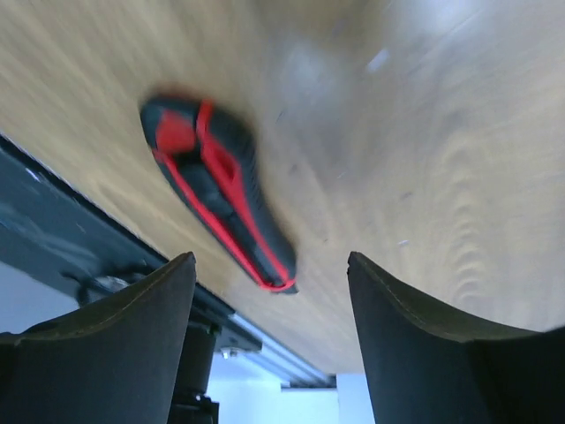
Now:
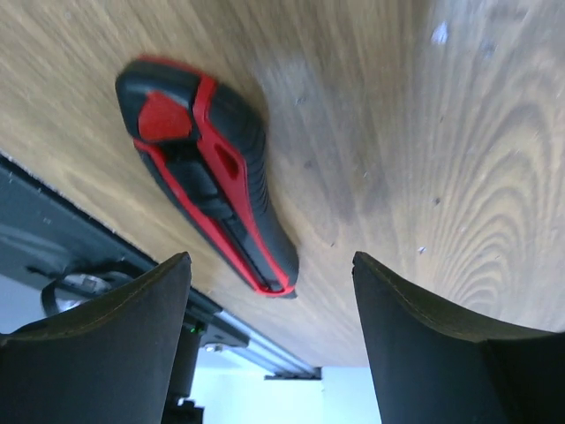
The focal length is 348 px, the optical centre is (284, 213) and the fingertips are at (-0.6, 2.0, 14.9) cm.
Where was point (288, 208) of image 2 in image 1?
[282, 207]
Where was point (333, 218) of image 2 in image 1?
[322, 215]
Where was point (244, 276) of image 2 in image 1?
[248, 271]
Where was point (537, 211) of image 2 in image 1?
[496, 201]
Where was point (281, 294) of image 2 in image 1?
[283, 289]
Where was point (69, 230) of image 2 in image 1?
[99, 236]
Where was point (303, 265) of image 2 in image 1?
[302, 261]
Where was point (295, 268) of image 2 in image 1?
[293, 261]
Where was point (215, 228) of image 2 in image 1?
[221, 225]
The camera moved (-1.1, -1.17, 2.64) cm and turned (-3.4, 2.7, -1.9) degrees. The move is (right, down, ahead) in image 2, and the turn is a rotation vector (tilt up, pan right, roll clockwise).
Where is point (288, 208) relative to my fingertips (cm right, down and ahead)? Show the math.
Same point in image 1: (282, 207)
Lens distortion: small
Without the rotation = (282, 207) rotated by (3.4, -2.7, 1.9) degrees = (266, 186)
Shift in x = 266 - 288 = -22 px
Pixels from centre = 266 - 284 = -18 px
Depth = (focal length * move right - pixels from centre * move ahead) / shift = (348 * (-1.1) - (-18) * 2.64) / (-22) = (-382.8 - (-47.52)) / (-22) = -335.28 / (-22) = 15.2 cm
Right of the camera = (x - centre x) * depth / focal length = (288 - 284) * 15.2 / 348 = 0.2 cm
Down from the camera = (y - centre y) * depth / focal length = (208 - 213) * 15.2 / 348 = -0.2 cm
From the fingertips = (right, down, depth) - fingertips = (0.2, -0.2, 15.2) - (-0.6, 2.0, 14.9) = (0.8, -2.2, 0.3) cm
Would the fingertips close on that exact spot? no
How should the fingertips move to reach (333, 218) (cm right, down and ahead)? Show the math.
Same point in image 1: (322, 215)
Lens distortion: small
Without the rotation = (322, 215) rotated by (3.4, -2.7, 1.9) degrees = (306, 195)
Shift in x = 306 - 333 = -27 px
Pixels from centre = 306 - 284 = 22 px
Depth = (focal length * move right - pixels from centre * move ahead) / shift = (348 * (-1.1) - 22 * 2.64) / (-27) = (-382.8 - 58.08) / (-27) = -440.88 / (-27) = 16.3 cm
Right of the camera = (x - centre x) * depth / focal length = (333 - 284) * 16.3 / 348 = 2.3 cm
Down from the camera = (y - centre y) * depth / focal length = (218 - 213) * 16.3 / 348 = 0.2 cm
From the fingertips = (right, down, depth) - fingertips = (2.3, 0.2, 16.3) - (-0.6, 2.0, 14.9) = (2.9, -1.8, 1.4) cm
Would the fingertips close on that exact spot? no
